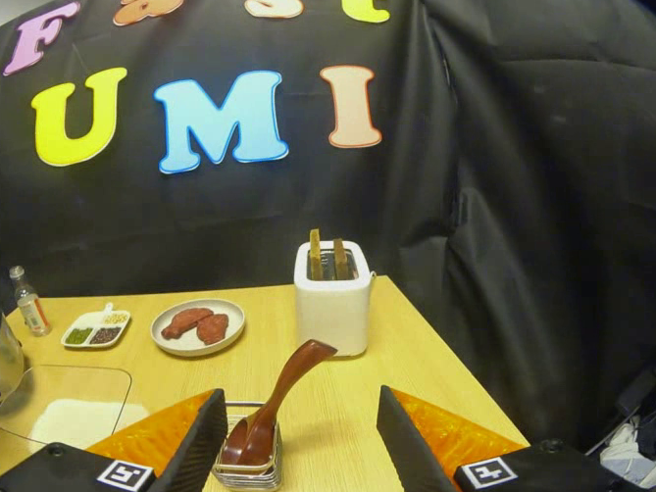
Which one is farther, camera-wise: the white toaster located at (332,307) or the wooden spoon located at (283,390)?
the white toaster
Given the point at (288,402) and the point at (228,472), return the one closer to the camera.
the point at (228,472)
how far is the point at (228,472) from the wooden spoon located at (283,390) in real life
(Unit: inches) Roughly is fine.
~5 inches
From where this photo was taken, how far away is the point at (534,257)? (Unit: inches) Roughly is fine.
~29 inches
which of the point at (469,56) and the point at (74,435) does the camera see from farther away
the point at (469,56)
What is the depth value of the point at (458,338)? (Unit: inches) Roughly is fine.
~38 inches
